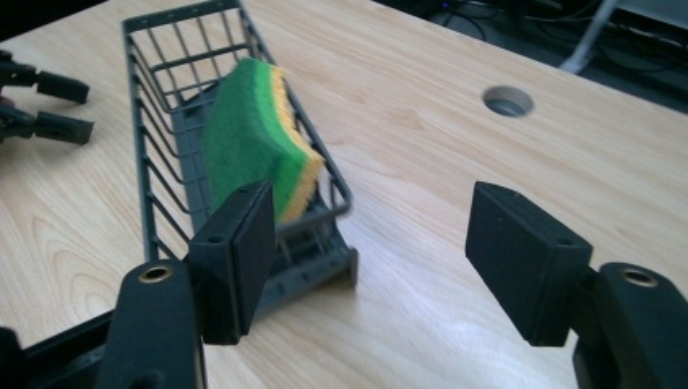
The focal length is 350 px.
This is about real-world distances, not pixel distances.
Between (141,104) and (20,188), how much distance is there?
7.32 inches

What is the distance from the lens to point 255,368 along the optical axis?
0.21 meters

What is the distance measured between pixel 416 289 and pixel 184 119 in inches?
10.01

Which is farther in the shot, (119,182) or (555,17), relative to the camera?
(555,17)

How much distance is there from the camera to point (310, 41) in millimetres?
429

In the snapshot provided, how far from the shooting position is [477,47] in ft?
1.35

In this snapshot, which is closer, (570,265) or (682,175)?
(570,265)

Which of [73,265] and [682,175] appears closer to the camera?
[73,265]

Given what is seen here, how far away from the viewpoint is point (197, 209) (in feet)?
0.92

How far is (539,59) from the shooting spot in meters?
1.55

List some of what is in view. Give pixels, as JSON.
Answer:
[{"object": "green sponge", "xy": [257, 146]}, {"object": "wire basket", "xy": [167, 141]}]

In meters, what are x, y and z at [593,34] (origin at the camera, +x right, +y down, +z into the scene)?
(1.012, -0.647, 1.418)

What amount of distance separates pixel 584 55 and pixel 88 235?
179.2 cm

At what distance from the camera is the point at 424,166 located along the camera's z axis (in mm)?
307

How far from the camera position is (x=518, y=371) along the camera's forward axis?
20.9cm

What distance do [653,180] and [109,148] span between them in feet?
1.58

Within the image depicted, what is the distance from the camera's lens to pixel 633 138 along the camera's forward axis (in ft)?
1.06

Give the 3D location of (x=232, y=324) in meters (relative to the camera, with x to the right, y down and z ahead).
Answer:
(-0.022, 0.026, 0.069)
